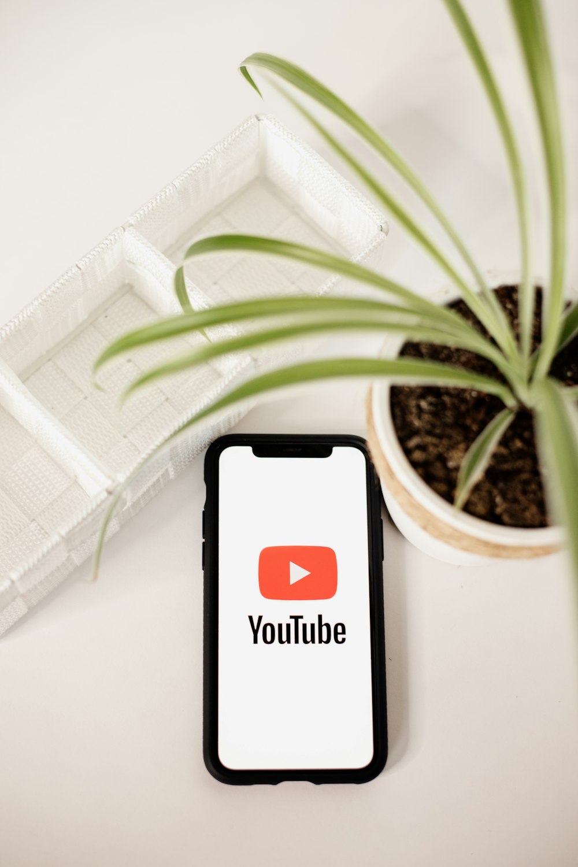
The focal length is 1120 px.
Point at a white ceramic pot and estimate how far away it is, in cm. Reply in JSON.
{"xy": [427, 504], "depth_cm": 39.1}
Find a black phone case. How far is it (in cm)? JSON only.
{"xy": [213, 618], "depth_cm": 50.6}
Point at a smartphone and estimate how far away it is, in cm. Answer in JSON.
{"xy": [293, 611], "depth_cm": 51.2}
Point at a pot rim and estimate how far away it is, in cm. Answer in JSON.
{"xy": [413, 476], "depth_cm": 39.2}
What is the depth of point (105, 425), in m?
0.518
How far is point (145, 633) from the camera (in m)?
0.515
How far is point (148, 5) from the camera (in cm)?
57.2
